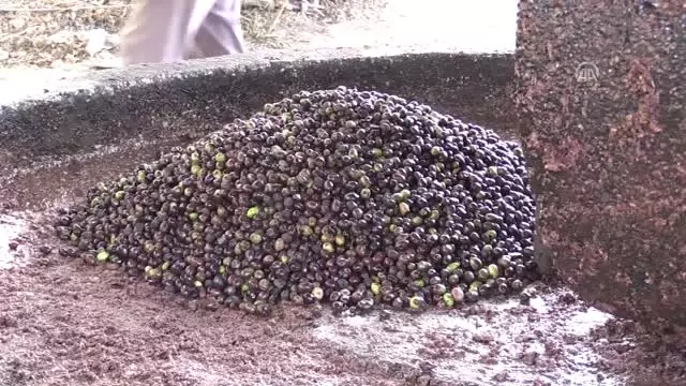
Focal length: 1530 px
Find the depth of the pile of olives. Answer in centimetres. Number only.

240

